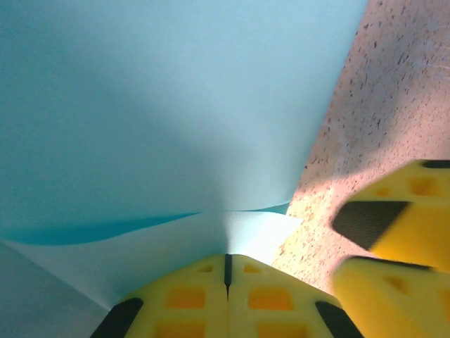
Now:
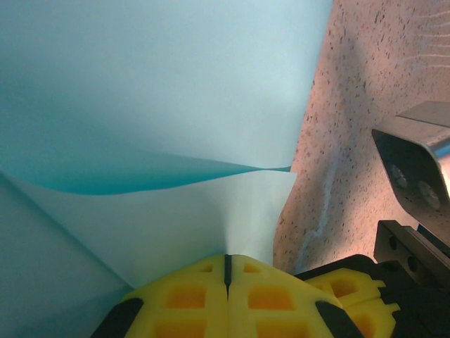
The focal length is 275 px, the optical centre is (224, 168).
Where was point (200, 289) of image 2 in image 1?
on the gripper
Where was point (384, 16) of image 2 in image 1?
[408, 56]
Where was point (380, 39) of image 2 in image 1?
[401, 78]
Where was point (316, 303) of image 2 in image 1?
on the gripper
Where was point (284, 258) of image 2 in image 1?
hidden
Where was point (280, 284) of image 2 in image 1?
on the gripper
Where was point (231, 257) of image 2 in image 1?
on the gripper
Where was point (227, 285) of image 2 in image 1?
on the gripper
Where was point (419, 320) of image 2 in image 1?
out of view
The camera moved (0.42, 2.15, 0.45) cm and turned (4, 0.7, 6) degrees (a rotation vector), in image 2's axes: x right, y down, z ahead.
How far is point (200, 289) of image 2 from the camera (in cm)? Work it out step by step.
Match in image 1: it moves with the camera, so can't triangulate
Depth by eye ~ 7.0 cm
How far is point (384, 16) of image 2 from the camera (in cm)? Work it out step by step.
Match in image 1: (408, 56)
Lens distortion: small
Without the rotation = (408, 56) rotated by (-4, -0.7, -6) degrees = (387, 61)
Shift in y = 61 - 16 = 45 px
Pixels from centre = 61 - 168 = -107 px
Depth = (focal length * move down - pixels from centre * move ahead) / shift = (275 * 2.15 - (-107) * 0.45) / 45 = (591.25 - (-48.15)) / 45 = 639.4 / 45 = 14.2 cm
